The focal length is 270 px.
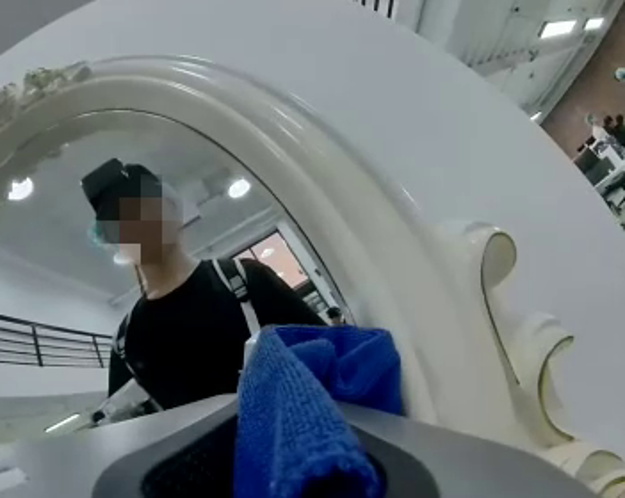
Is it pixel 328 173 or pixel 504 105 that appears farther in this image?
pixel 504 105

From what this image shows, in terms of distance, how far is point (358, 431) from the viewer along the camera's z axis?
74mm

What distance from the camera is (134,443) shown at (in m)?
0.05

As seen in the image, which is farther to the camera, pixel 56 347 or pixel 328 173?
pixel 56 347

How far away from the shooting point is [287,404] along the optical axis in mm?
76

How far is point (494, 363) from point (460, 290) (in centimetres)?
3.6

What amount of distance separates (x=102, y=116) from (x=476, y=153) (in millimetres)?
340

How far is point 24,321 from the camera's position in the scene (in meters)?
2.65

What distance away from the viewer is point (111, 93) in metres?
0.19

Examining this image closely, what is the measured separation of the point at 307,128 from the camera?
0.14m

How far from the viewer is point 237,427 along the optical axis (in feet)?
0.26

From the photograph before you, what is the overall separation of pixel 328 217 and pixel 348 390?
0.256 ft

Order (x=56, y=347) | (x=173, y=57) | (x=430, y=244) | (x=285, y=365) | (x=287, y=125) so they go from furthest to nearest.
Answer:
(x=56, y=347) → (x=173, y=57) → (x=287, y=125) → (x=430, y=244) → (x=285, y=365)

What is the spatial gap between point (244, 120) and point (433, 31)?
101.08 inches

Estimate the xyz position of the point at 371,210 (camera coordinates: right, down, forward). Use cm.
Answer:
(2.8, -1.8, 12.6)

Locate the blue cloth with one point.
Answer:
[300,449]

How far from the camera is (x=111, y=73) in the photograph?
0.590 feet

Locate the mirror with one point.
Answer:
[41,297]

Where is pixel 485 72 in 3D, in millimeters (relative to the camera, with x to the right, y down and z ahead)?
(1978, -1962, 2544)
